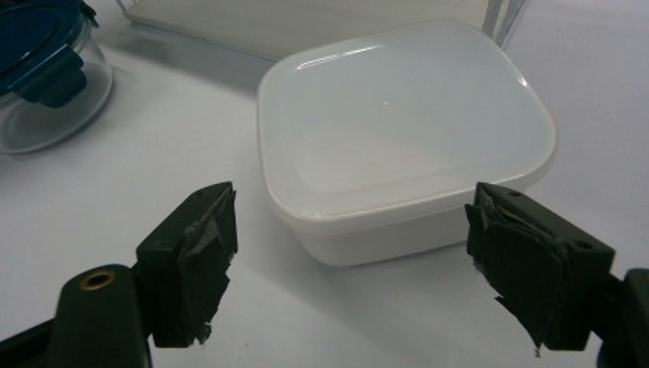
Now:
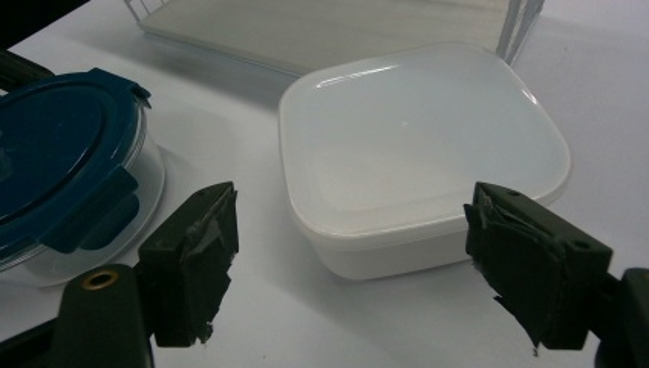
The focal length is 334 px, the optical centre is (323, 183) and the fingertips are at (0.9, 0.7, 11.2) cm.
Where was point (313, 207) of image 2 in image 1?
[291, 191]
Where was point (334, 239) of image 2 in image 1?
[314, 223]
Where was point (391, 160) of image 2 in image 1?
[373, 141]
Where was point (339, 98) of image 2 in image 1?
[319, 80]
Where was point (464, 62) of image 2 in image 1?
[450, 40]
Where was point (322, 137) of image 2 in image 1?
[300, 119]
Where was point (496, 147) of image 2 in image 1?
[481, 127]
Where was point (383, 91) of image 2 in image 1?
[367, 71]
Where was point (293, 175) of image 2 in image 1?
[266, 158]
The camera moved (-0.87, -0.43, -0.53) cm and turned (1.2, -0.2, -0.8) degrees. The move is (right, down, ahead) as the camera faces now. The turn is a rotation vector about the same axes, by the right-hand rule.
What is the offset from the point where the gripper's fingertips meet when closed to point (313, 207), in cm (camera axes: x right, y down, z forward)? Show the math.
Same point in image 1: (291, 191)
Lens distortion: small
Without the rotation = (291, 191) rotated by (-1.2, 0.2, 0.8) degrees = (292, 198)
Disparity in x = 292 − 313 = -21 px
Pixels from centre = 292 − 323 = -31 px
Depth = (focal length × move right − pixels from centre × move ahead) / disparity = (334 × (-0.87) − (-31) × (-0.53)) / (-21) = (-290.58 − 16.43) / (-21) = -307.01 / (-21) = 14.6 cm
Right of the camera = (x − centre x) × depth / focal length = (313 − 323) × 14.6 / 334 = -0.4 cm
Down from the camera = (y − centre y) × depth / focal length = (207 − 183) × 14.6 / 334 = 1.0 cm
Offset = (right, down, depth) − fingertips = (-0.4, 1.0, 14.6) − (0.9, 0.7, 11.2) = (-1.3, 0.3, 3.4) cm
Would closing now pinch that exact spot? no
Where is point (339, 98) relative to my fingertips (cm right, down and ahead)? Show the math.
Same point in image 1: (319, 80)
Lens distortion: small
Without the rotation = (319, 80) rotated by (-1.2, 0.2, 0.8) degrees = (322, 88)
Disparity in x = 322 − 339 = -17 px
Pixels from centre = 322 − 323 = -1 px
Depth = (focal length × move right − pixels from centre × move ahead) / disparity = (334 × (-0.87) − (-1) × (-0.53)) / (-17) = (-290.58 − 0.53) / (-17) = -291.11 / (-17) = 17.1 cm
Right of the camera = (x − centre x) × depth / focal length = (339 − 323) × 17.1 / 334 = 0.8 cm
Down from the camera = (y − centre y) × depth / focal length = (98 − 183) × 17.1 / 334 = -4.4 cm
Offset = (right, down, depth) − fingertips = (0.8, -4.4, 17.1) − (0.9, 0.7, 11.2) = (-0.1, -5.1, 5.9) cm
Would closing now pinch that exact spot? no
